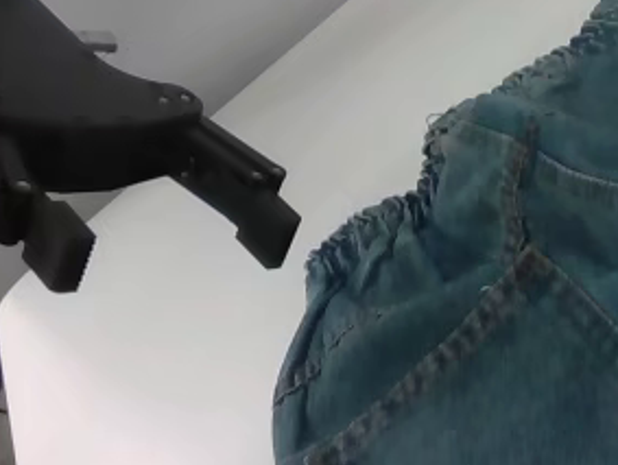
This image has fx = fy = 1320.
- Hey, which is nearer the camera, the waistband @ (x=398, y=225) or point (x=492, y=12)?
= waistband @ (x=398, y=225)
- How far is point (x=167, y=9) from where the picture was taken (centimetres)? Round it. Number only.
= 88
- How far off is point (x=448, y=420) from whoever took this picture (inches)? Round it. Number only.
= 18
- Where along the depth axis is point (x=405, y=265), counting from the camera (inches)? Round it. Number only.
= 22
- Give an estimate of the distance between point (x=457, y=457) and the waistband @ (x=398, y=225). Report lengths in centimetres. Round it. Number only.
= 16
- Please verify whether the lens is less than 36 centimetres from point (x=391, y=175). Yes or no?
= no
